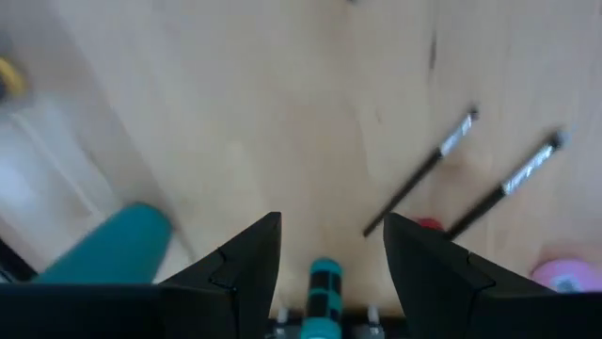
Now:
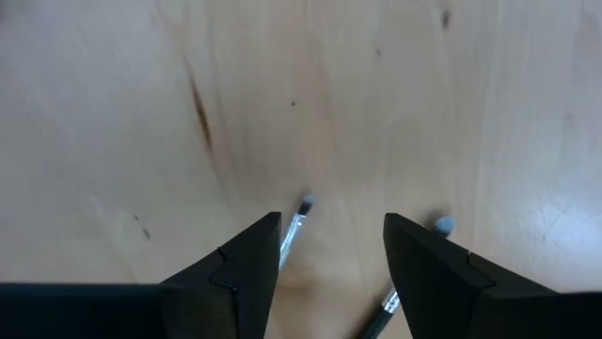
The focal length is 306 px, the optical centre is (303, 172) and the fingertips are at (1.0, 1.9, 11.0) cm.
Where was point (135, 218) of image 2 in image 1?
[374, 110]
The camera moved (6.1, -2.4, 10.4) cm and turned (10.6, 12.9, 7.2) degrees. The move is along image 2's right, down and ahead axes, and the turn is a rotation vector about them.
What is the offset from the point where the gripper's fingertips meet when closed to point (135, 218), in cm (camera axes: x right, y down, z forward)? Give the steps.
Same point in image 1: (374, 110)
Lens distortion: small
Corrected for the turn = (374, 110) rotated by (-10.6, -12.9, -7.2) degrees = (299, 165)
Shift in x = 299 - 135 = 164 px
Pixels from centre = 299 - 303 = -4 px
Depth = (focal length * move right - pixels from centre * move ahead) / shift = (306 * 6.1 - (-4) * 10.4) / 164 = (1866.6 - (-41.6)) / 164 = 1908.2 / 164 = 11.6 cm
Right of the camera = (x - centre x) * depth / focal length = (135 - 303) * 11.6 / 306 = -6.4 cm
Down from the camera = (y - centre y) * depth / focal length = (218 - 172) * 11.6 / 306 = 1.7 cm
Offset = (right, down, depth) - fingertips = (-6.4, 1.7, 11.6) - (1.0, 1.9, 11.0) = (-7.4, -0.2, 0.6) cm
Between the fingers? no
